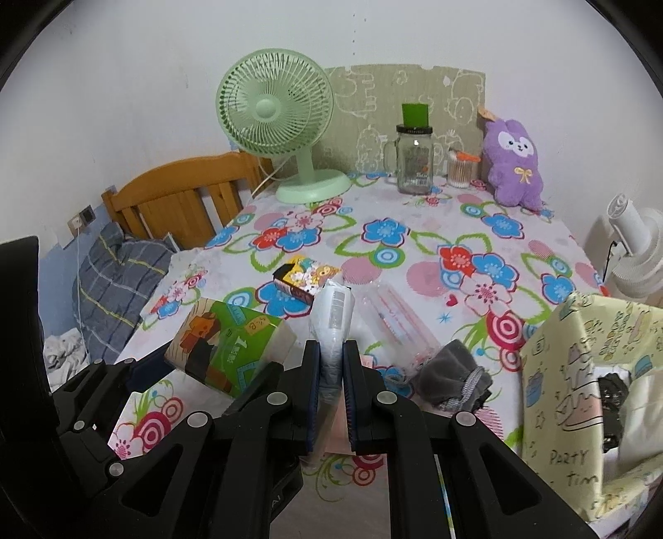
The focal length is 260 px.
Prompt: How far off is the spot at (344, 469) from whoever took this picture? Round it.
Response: approx. 16 centimetres

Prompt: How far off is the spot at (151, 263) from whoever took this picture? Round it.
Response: approx. 75 centimetres

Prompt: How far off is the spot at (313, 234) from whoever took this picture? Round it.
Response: approx. 41 centimetres

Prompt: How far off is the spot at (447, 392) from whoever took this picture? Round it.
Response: approx. 16 centimetres

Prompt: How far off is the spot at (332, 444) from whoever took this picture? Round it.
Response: approx. 17 centimetres

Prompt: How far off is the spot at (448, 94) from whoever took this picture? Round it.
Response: approx. 41 centimetres

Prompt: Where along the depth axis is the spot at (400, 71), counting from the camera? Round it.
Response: approx. 41 centimetres

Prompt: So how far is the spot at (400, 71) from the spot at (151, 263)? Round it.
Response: approx. 96 centimetres

